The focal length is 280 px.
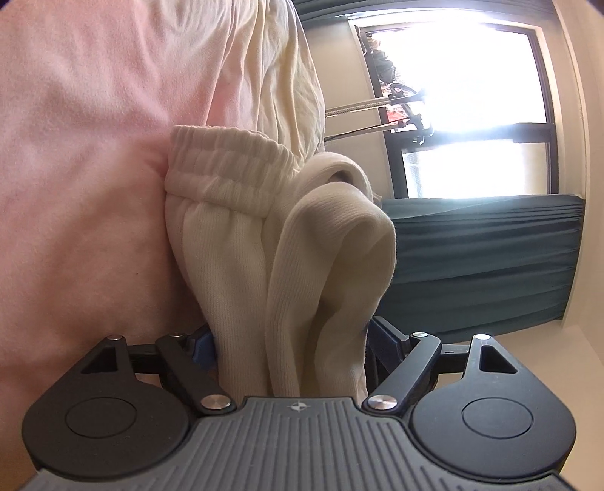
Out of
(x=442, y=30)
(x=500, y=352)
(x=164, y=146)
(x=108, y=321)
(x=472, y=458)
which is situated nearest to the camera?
(x=472, y=458)

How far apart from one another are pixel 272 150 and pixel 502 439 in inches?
5.22

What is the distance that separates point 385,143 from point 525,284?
1515mm

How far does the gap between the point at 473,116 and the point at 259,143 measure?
2.02 m

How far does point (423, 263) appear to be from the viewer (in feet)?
5.87

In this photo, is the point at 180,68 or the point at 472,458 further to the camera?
the point at 180,68

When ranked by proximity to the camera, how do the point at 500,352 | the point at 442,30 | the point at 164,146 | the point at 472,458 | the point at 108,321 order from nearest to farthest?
1. the point at 472,458
2. the point at 500,352
3. the point at 108,321
4. the point at 164,146
5. the point at 442,30

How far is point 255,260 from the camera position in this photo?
12.3 centimetres

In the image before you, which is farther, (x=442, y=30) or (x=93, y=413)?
(x=442, y=30)

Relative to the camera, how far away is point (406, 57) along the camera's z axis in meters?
1.46

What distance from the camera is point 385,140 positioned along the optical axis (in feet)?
5.33

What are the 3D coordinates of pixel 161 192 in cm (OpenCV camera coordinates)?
(-7.3, -3.2, 13.6)

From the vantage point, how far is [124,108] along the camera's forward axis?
10.3cm

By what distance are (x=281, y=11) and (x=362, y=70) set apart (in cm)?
133.7

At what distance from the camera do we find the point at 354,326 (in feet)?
0.39

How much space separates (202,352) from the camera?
0.344ft

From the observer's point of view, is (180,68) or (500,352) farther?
(180,68)

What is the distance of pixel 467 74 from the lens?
54.30 inches

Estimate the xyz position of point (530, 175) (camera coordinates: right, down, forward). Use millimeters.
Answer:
(1726, -571, 1521)

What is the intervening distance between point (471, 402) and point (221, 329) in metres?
0.10

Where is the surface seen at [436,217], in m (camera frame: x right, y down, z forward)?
(0.851, -0.215, 1.595)

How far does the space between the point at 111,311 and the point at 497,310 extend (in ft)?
7.93

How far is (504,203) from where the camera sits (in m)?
1.45
